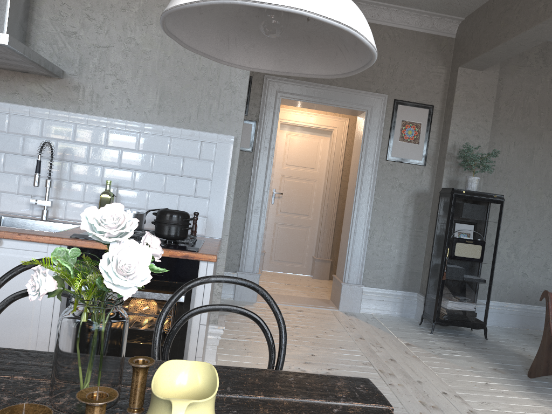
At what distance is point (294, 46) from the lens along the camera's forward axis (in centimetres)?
100

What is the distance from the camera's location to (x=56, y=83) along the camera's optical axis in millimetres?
2937

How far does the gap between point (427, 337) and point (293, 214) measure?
307cm

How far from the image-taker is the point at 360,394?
119 cm

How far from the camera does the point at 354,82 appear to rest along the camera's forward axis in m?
5.16

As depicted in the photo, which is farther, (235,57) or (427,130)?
(427,130)

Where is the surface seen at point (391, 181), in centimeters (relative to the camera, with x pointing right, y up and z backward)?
(105, 28, -526)

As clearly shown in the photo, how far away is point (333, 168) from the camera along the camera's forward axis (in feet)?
23.0

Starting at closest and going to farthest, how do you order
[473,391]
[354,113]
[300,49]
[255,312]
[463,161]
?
[300,49] → [473,391] → [255,312] → [463,161] → [354,113]

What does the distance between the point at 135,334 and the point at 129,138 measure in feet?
4.11

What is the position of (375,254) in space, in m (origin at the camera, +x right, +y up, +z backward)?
(0.88, -0.52, -5.28)

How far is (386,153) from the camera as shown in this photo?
206 inches

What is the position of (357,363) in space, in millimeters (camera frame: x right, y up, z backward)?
(454, -1176, -3586)

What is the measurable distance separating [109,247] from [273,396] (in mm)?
537

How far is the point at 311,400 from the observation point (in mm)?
1122

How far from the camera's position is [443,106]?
5.30 meters

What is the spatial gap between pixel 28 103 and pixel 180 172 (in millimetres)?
1003

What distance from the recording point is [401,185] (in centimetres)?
528

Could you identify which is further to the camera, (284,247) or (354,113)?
(284,247)

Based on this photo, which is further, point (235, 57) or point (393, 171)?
point (393, 171)

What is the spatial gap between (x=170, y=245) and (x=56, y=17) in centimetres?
168

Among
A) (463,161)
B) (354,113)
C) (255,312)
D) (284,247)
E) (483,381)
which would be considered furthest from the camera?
(284,247)

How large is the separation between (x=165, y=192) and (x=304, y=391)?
2097 millimetres
